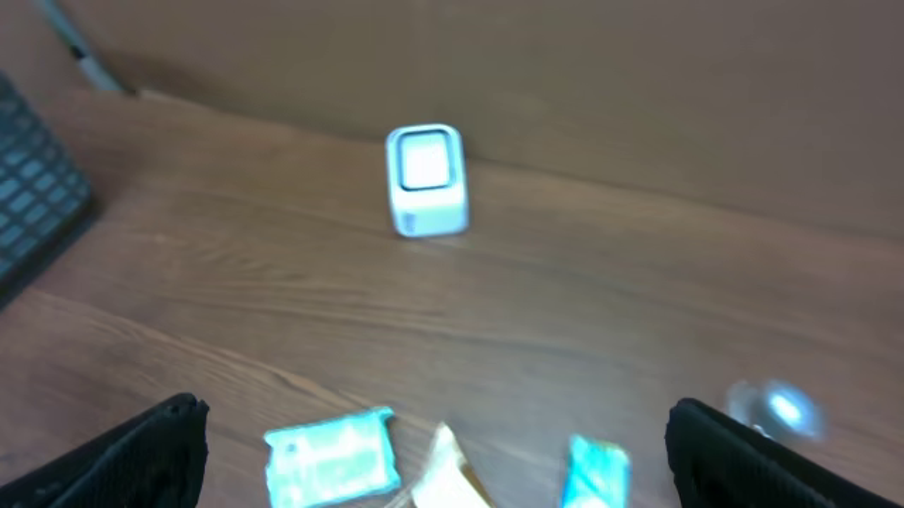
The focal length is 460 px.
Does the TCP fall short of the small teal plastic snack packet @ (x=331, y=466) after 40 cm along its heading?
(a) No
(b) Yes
a
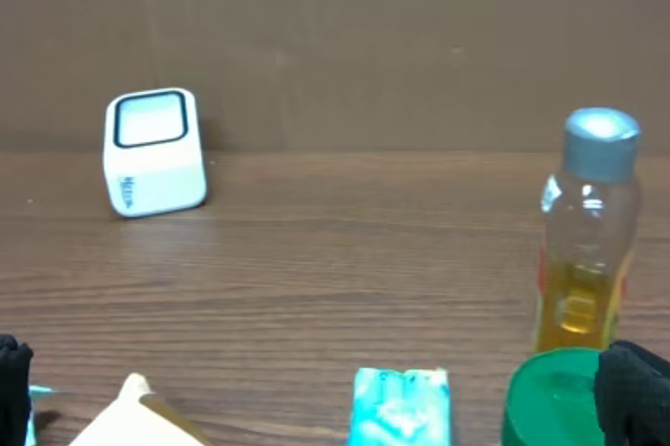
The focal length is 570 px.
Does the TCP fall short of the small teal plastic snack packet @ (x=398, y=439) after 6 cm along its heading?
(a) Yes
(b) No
a
